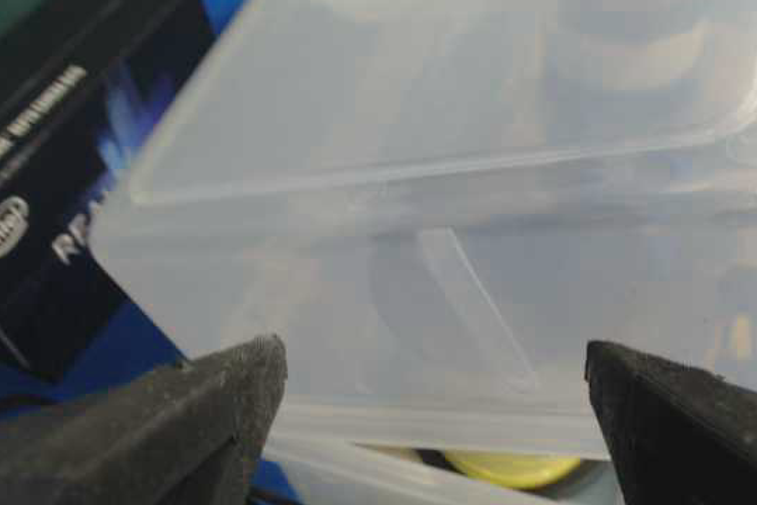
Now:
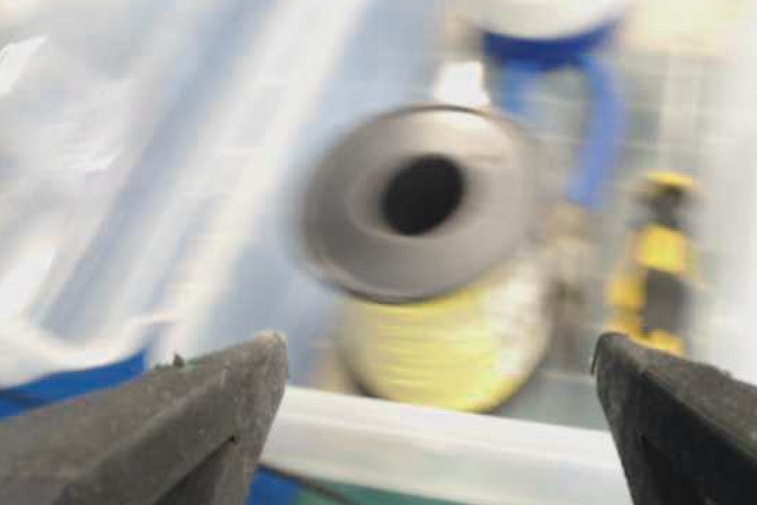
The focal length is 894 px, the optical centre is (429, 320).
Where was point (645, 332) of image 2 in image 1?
hidden
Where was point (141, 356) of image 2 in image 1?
hidden
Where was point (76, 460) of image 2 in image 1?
on the gripper
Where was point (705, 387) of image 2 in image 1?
on the gripper
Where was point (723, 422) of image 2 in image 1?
on the gripper
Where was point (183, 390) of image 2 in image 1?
on the gripper
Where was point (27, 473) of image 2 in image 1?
on the gripper
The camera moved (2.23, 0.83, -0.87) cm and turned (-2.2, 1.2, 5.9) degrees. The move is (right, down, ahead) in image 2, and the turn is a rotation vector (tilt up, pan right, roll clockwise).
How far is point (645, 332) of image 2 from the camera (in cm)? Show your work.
Match in image 1: hidden, so can't triangulate
Estimated depth ≈ 31.0 cm
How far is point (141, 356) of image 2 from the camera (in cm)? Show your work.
Match in image 1: hidden, so can't triangulate
Estimated depth ≈ 36.2 cm
